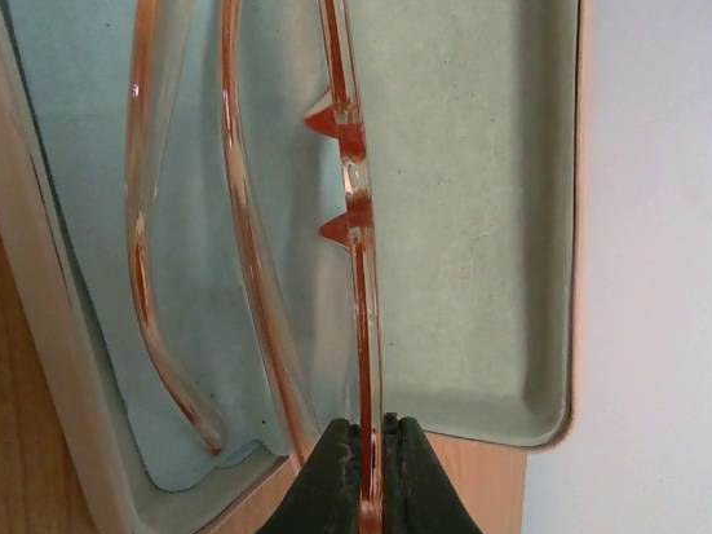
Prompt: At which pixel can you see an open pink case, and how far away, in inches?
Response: <495, 281>, 5.2 inches

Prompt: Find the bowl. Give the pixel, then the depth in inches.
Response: I can't find the bowl in this picture.

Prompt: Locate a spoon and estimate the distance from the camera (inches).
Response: I don't see a spoon.

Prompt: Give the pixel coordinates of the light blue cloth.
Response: <82, 216>

